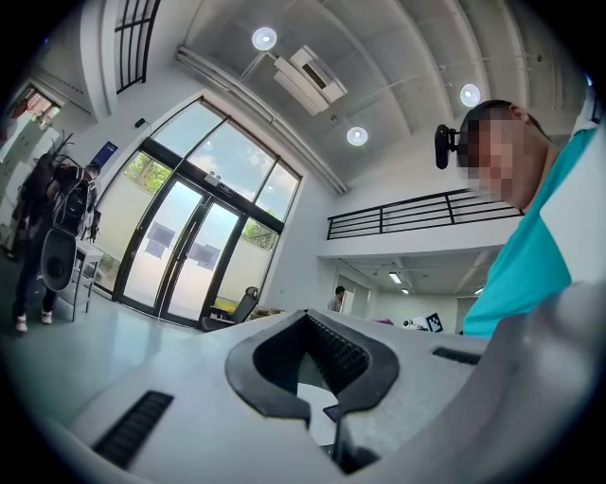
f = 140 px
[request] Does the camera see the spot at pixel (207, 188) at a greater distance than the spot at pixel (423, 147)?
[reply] No
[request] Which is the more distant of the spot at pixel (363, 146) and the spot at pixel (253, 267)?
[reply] The spot at pixel (363, 146)
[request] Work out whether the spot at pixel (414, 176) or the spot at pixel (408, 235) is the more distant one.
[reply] The spot at pixel (414, 176)
